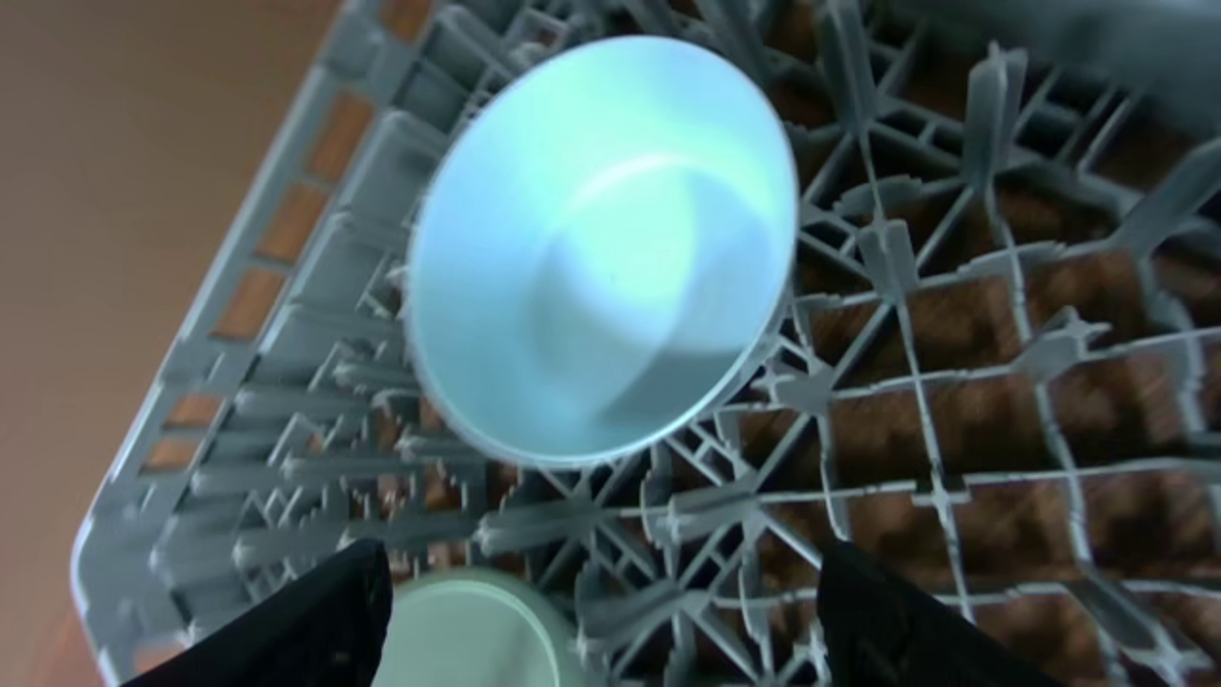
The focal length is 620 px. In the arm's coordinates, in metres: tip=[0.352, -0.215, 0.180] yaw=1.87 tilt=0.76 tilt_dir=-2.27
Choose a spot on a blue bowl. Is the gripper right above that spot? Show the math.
Blue bowl: at (601, 249)
Going straight down, the gripper lands at: (803, 501)
Error right in the picture ≈ -0.051 m
Error up in the picture ≈ 0.089 m
Picture right, in the arm's axes = (cos(yaw), sin(yaw)) = (cos(1.87), sin(1.87)) = (-0.295, 0.956)
Picture up, in the arm's axes = (-sin(yaw), cos(yaw)) = (-0.956, -0.295)
Move = error right × picture right + error up × picture up = -0.051 × (-0.295, 0.956) + 0.089 × (-0.956, -0.295) = (-0.070, -0.075) m
New position = tip + move = (0.352, -0.215) + (-0.070, -0.075) = (0.282, -0.290) m
Length of the move = √((-0.070)² + (-0.075)²) = 0.103 m
Lined up (within 0.02 m)? 0.103 ≥ 0.02, so no
